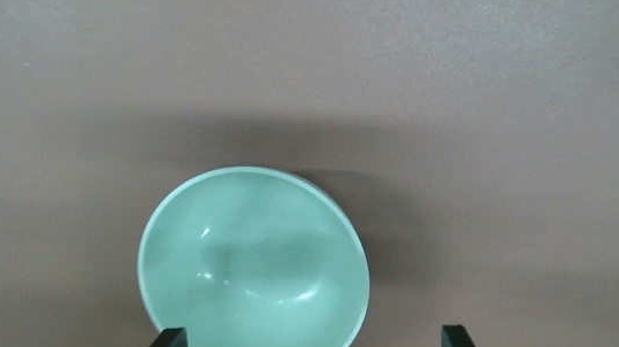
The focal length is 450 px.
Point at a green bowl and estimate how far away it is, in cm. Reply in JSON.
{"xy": [252, 259], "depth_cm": 30.3}
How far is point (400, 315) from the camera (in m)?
0.304
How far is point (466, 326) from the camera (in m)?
0.301
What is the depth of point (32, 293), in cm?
32.9
